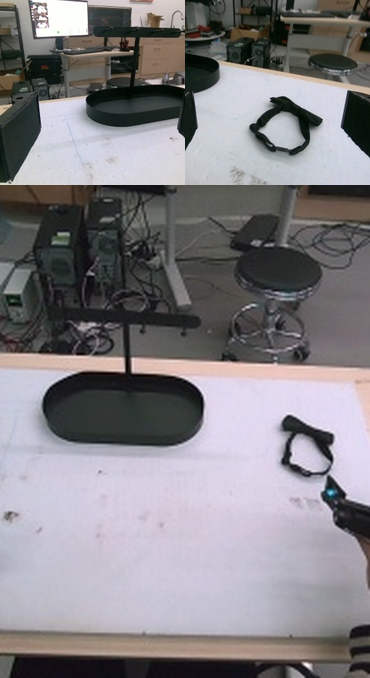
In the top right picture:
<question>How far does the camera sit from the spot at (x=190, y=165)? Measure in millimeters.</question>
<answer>199 mm.</answer>
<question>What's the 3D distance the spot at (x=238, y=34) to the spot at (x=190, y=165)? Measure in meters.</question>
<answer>2.679 m.</answer>
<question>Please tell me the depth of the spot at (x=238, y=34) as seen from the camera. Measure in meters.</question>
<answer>2.623 m.</answer>
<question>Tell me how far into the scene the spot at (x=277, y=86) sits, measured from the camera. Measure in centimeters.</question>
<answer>40.0 cm.</answer>
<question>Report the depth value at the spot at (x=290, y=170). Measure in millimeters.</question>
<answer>216 mm.</answer>
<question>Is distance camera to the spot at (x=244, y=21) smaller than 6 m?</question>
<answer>Yes.</answer>
